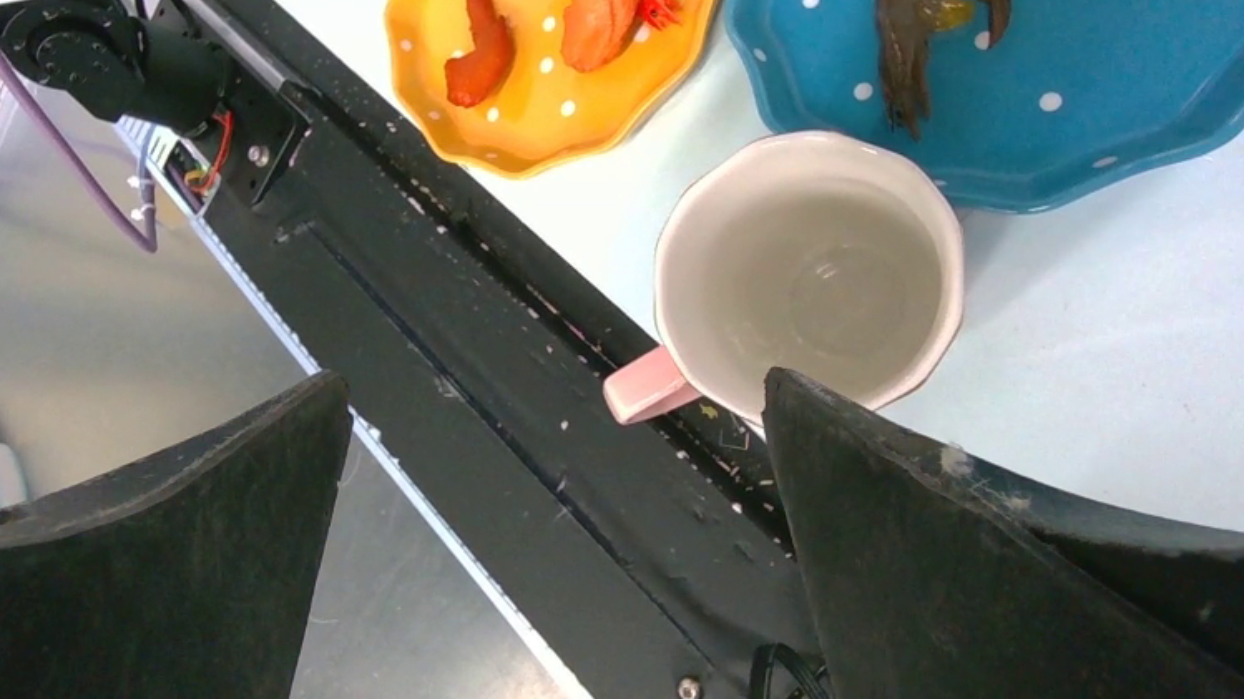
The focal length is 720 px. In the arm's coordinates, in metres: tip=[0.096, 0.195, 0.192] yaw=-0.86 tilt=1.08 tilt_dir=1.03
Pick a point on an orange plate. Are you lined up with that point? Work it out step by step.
Orange plate: pixel (558, 113)
Spot straight below the gripper: (676, 384)
Error right in the picture ≈ -0.097 m
Error up in the picture ≈ 0.135 m
Picture right, in the arm's axes = (cos(yaw), sin(yaw)) = (cos(-0.86), sin(-0.86)) = (0.652, -0.758)
Picture up, in the arm's axes = (-sin(yaw), cos(yaw)) = (0.758, 0.652)
Move = error right × picture right + error up × picture up = -0.097 × (0.652, -0.758) + 0.135 × (0.758, 0.652) = (0.039, 0.162) m
New position = tip + move = (0.096, 0.195) + (0.039, 0.162) = (0.135, 0.357) m
Distance to move = √(0.039² + 0.162²) = 0.167 m
Lined up (within 0.02 m)? 0.167 ≥ 0.02, so no
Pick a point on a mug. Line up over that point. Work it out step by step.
Mug: pixel (808, 258)
Spot straight below the gripper: (676, 384)
Error right in the picture ≈ 0.021 m
Error up in the picture ≈ 0.049 m
Picture right, in the arm's axes = (cos(yaw), sin(yaw)) = (cos(-0.86), sin(-0.86)) = (0.652, -0.758)
Picture up, in the arm's axes = (-sin(yaw), cos(yaw)) = (0.758, 0.652)
Move = error right × picture right + error up × picture up = 0.021 × (0.652, -0.758) + 0.049 × (0.758, 0.652) = (0.051, 0.016) m
New position = tip + move = (0.096, 0.195) + (0.051, 0.016) = (0.147, 0.211) m
Distance to move = √(0.051² + 0.016²) = 0.053 m
Already lined up (within 0.02 m)? 0.053 ≥ 0.02, so no
